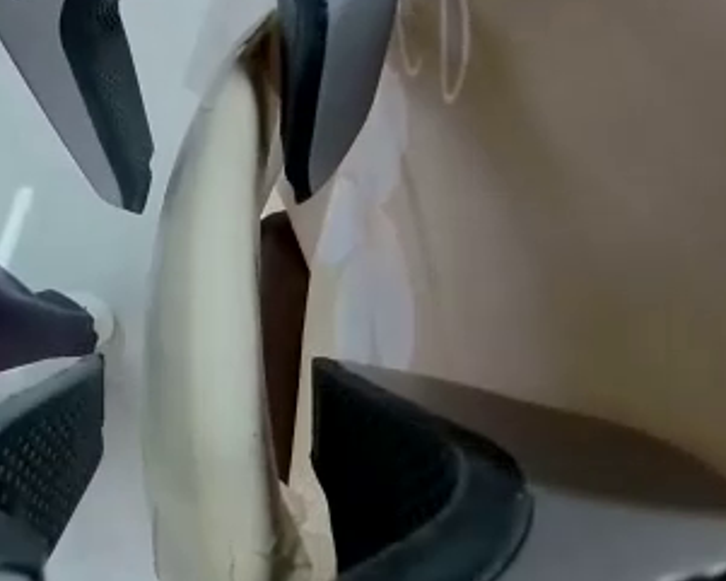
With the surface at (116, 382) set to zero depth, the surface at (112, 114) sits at -55 cm.
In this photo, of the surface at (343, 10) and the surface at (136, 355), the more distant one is the surface at (136, 355).
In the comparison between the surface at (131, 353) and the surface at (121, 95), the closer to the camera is the surface at (121, 95).
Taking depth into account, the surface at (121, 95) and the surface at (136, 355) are 72 cm apart.
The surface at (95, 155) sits 9 cm from the camera.
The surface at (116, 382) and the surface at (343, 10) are 79 cm apart.
